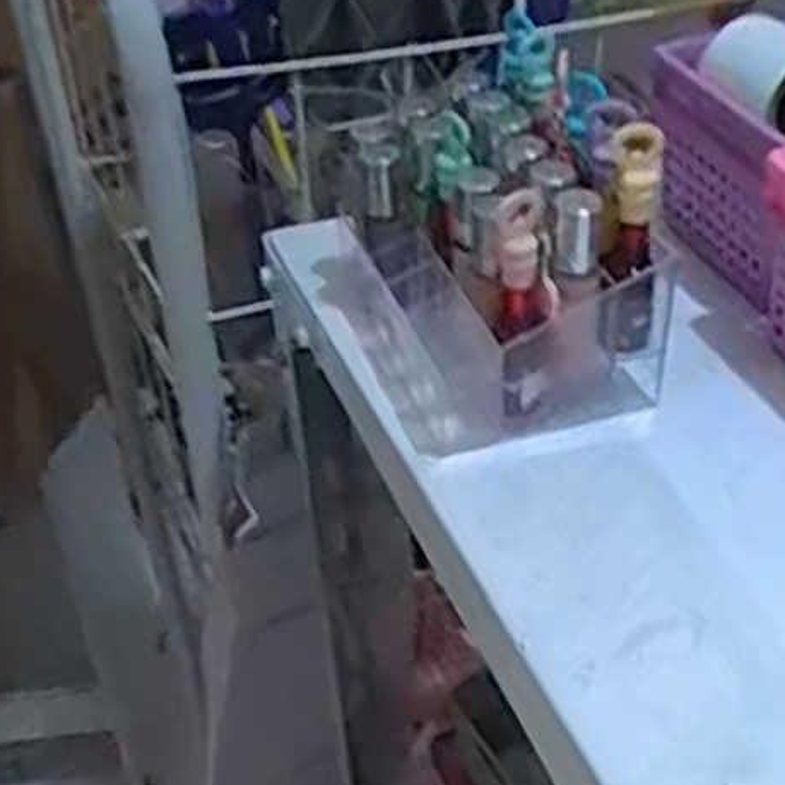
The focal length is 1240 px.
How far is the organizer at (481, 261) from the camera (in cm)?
52.6
